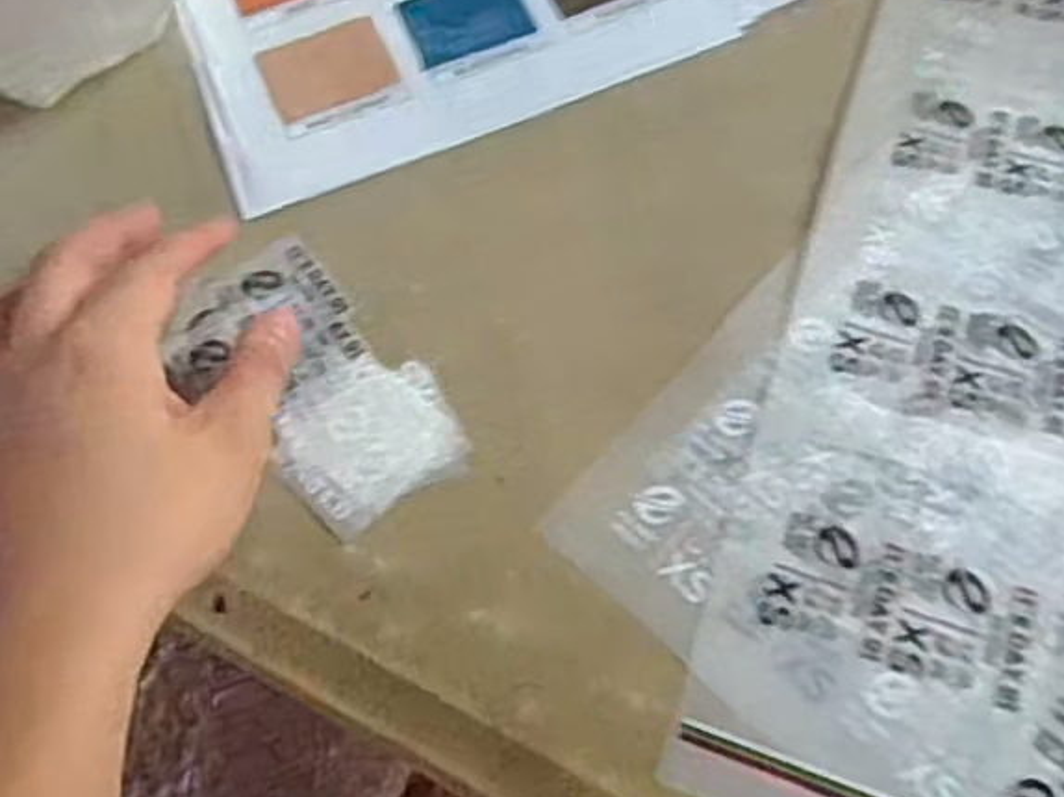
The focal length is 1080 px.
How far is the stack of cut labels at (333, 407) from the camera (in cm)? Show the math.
Opposite edges: (209, 283), (416, 492)
Physical span ~ 10.3 cm
Span in the image = sqrt((416 - 209)**2 + (492 - 283)**2) = 294 px
Depth = focal length * physical span / span in the image = 1080 * 10.3 / 294 = 37.8 cm
